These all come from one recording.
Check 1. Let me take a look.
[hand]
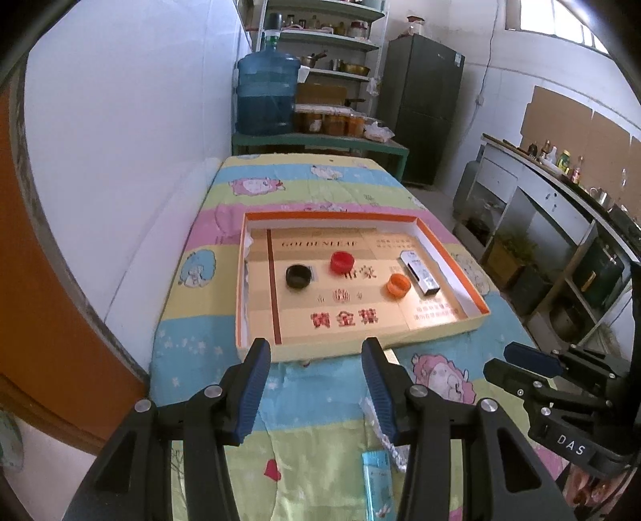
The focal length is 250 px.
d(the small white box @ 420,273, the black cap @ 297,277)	16.8 cm
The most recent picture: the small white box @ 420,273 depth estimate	32.0 cm
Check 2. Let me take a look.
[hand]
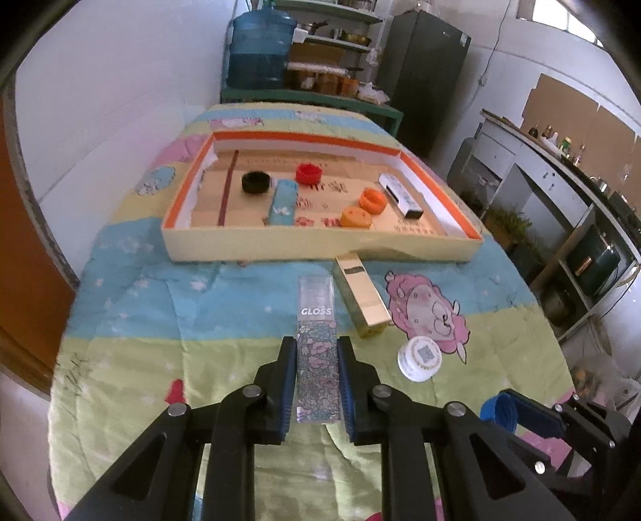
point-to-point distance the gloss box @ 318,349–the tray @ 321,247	9.0 cm
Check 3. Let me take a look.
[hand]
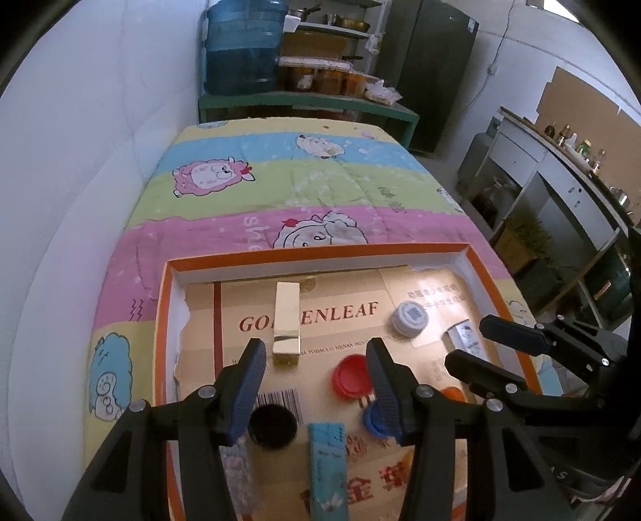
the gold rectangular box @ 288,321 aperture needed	1.8 cm
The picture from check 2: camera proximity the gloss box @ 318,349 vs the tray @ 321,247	the gloss box
